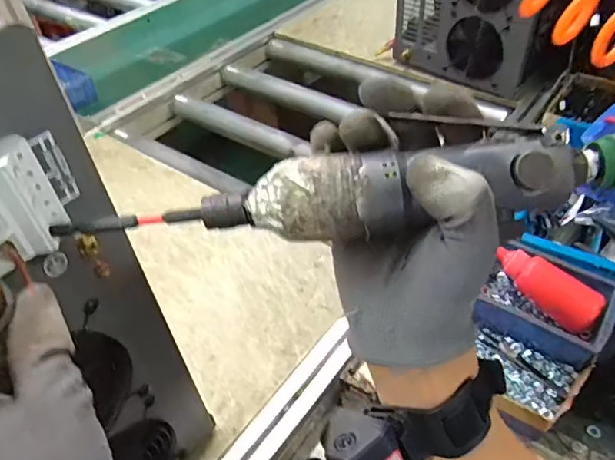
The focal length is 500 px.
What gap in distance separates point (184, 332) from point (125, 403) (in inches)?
8.83

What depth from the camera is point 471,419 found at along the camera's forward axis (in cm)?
25.8

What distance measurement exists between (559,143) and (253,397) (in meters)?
0.417

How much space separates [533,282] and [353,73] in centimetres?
73.3

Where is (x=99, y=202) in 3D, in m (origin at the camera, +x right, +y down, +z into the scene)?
(-0.118, -0.015, 0.296)

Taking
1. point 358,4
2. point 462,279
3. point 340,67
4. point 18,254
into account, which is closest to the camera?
point 462,279

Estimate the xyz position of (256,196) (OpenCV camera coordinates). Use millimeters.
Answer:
(-24, -16, 244)

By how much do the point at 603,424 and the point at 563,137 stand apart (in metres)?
0.365

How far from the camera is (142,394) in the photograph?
0.389 metres

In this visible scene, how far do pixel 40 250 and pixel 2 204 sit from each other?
0.031m

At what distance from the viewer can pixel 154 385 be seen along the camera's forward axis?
0.399 meters

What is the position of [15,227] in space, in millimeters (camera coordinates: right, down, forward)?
(-137, -1, 248)

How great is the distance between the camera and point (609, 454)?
1.456 feet

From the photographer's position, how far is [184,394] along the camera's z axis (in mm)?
442

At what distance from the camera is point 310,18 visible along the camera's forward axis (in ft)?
4.186

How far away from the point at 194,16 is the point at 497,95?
30.78 inches

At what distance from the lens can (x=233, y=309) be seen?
624mm

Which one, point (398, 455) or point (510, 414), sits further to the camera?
point (510, 414)

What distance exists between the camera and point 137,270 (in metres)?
0.344

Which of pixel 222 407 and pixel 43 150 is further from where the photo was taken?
pixel 222 407

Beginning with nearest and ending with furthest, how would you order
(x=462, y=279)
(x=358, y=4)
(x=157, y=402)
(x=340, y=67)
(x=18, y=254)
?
(x=462, y=279), (x=18, y=254), (x=157, y=402), (x=340, y=67), (x=358, y=4)

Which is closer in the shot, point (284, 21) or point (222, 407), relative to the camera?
point (222, 407)

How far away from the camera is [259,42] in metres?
1.221
